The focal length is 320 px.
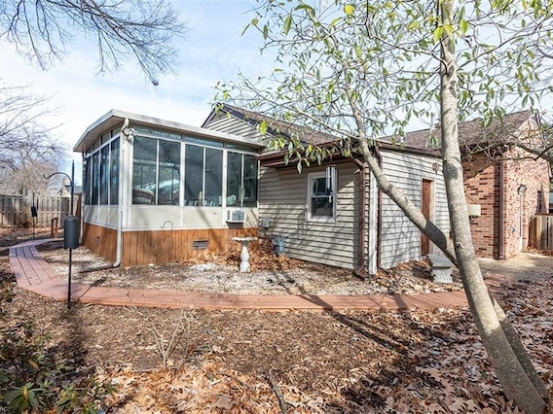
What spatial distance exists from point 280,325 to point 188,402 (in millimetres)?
1733

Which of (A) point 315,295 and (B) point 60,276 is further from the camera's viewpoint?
(B) point 60,276

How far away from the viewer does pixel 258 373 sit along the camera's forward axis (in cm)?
278

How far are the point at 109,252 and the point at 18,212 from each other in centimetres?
1168

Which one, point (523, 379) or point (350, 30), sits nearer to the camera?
point (523, 379)

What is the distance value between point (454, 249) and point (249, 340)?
7.56ft

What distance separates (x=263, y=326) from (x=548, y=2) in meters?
3.79

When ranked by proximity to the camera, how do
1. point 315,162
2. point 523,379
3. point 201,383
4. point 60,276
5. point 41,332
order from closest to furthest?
point 523,379 < point 201,383 < point 41,332 < point 60,276 < point 315,162

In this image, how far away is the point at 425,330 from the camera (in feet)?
12.5

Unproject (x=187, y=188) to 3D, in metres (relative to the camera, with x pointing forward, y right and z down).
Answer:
(7.89, -2.18, -0.47)

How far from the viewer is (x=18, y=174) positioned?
2298cm

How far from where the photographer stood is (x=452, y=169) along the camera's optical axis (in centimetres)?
215

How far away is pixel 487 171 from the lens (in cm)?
876

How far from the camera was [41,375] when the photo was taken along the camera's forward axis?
1771 mm

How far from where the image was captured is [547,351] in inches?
124

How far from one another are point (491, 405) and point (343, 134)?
2.36m

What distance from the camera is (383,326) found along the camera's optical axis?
3927 millimetres

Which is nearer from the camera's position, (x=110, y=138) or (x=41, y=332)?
(x=41, y=332)

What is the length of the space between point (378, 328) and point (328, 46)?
318cm

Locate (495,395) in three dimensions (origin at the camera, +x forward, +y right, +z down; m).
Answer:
(2.40, 1.69, 1.46)

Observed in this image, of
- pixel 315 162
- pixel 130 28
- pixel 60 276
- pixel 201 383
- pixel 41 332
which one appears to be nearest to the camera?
pixel 201 383

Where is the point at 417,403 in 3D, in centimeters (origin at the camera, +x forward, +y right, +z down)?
(237, 107, 149)

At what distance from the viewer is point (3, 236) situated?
12411mm
